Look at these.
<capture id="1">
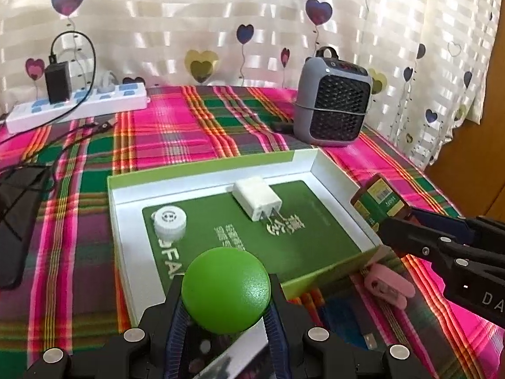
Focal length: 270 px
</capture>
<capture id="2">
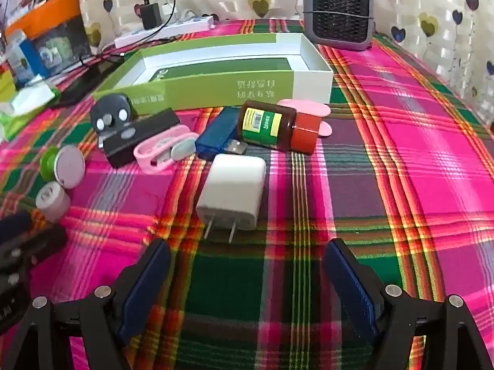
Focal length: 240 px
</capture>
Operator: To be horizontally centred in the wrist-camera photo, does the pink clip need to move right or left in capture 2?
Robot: right
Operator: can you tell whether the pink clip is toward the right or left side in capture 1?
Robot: right
